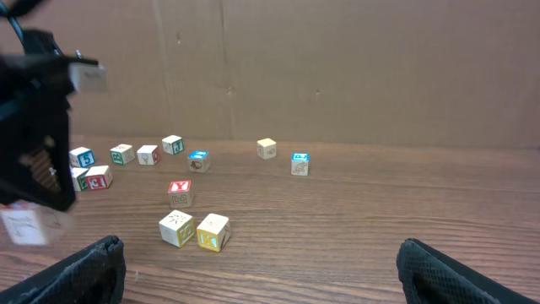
gripper opening for the cream cube at 177,224	43 millimetres
